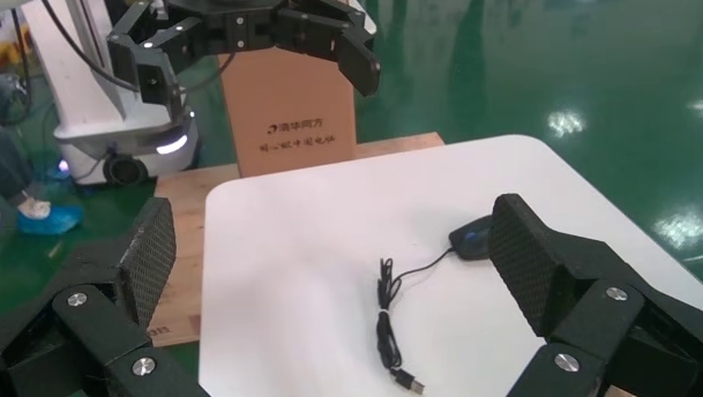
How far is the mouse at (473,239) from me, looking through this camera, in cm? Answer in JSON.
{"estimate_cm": 66.4}
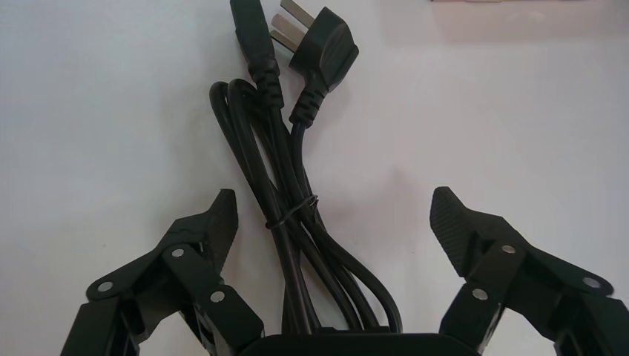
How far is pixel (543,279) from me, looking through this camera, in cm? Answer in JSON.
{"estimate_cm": 9.6}
